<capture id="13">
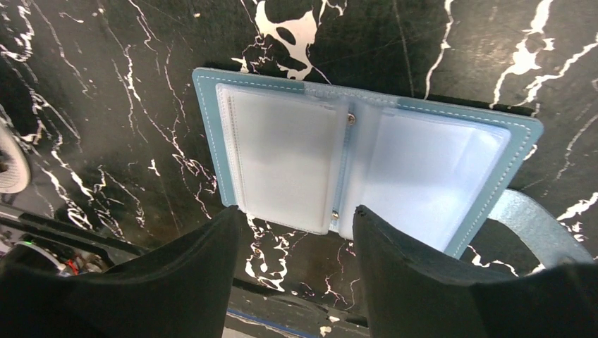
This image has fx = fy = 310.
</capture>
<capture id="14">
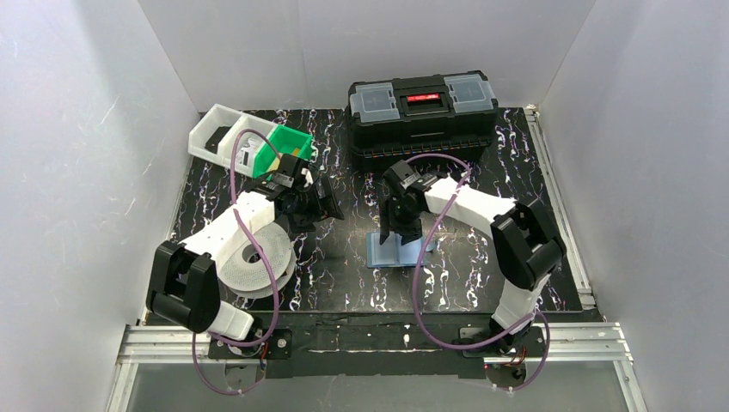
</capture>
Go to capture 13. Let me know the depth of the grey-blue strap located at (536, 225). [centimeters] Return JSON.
{"estimate_cm": 14.9}

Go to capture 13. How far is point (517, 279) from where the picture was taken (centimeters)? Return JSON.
{"estimate_cm": 3.9}

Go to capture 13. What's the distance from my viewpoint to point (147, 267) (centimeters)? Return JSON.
{"estimate_cm": 7.5}

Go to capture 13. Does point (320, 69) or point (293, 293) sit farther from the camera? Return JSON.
{"estimate": "point (293, 293)"}

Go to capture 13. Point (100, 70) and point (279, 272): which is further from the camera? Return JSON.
{"estimate": "point (279, 272)"}

